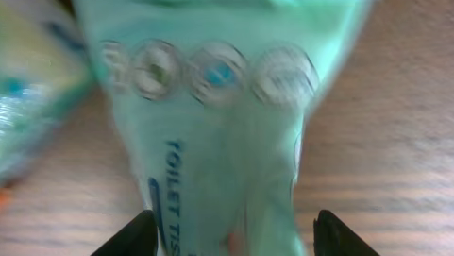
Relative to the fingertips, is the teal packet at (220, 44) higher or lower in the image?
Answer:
higher
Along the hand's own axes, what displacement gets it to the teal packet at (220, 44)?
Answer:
0.3 centimetres left; 5.2 centimetres up; 2.1 centimetres forward
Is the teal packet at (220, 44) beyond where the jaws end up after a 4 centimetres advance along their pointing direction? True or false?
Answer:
false
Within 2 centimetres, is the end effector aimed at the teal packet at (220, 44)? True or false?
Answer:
false
